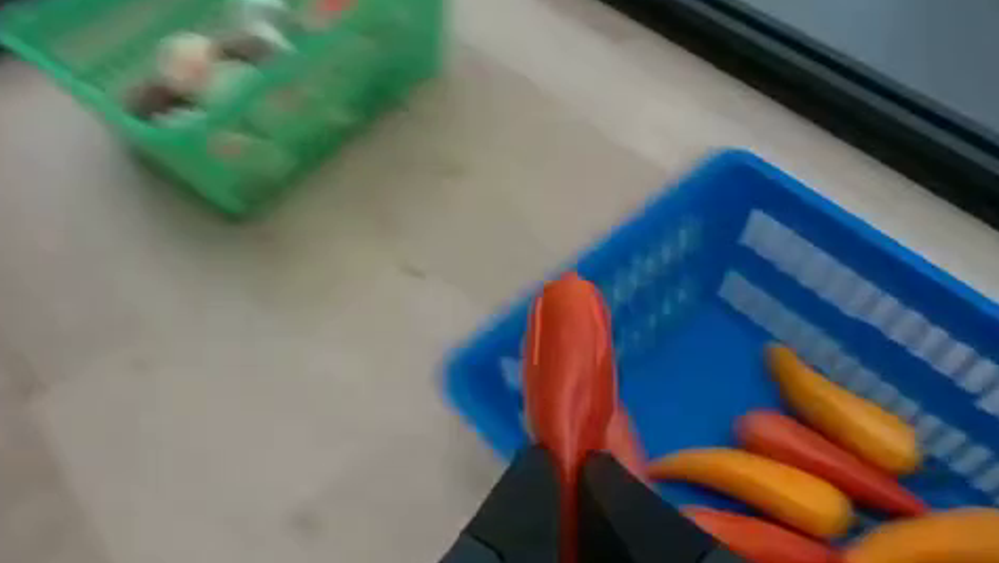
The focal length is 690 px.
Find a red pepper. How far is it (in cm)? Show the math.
Position in the image: (774, 437)
Edges: (741, 420), (925, 507)
Span in the image = √((925 - 741)² + (507 - 420)²) = 204 px
Physical span ≈ 5.4 cm
Distance from the camera = focal length · physical span / span in the image = 690 · 5.4 / 204 = 18.3 cm
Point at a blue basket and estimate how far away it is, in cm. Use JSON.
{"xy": [742, 264], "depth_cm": 21.5}
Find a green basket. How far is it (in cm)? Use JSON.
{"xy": [91, 26], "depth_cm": 27.8}
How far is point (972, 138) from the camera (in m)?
0.249
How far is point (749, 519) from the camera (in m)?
0.189
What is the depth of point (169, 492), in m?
0.217
